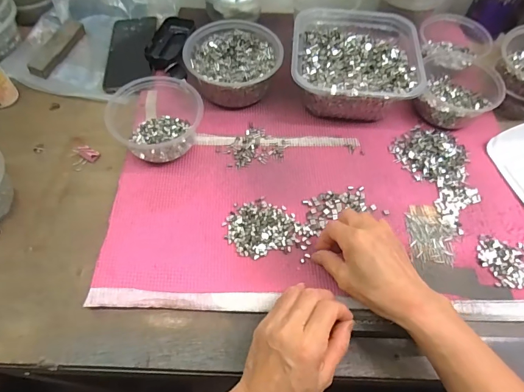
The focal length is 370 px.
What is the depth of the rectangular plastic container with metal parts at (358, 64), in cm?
53.3
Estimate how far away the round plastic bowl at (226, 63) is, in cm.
53.4
